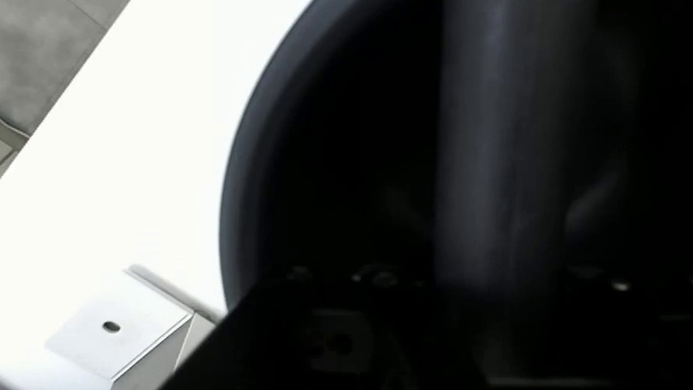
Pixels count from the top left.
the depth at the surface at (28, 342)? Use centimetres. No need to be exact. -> That's 74 centimetres.
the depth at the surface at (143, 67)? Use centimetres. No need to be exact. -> That's 52 centimetres.
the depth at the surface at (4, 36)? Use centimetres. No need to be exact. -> That's 148 centimetres.
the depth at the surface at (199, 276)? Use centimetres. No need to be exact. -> That's 66 centimetres.
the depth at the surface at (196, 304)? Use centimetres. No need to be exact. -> That's 69 centimetres.
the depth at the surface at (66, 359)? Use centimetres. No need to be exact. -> That's 75 centimetres.
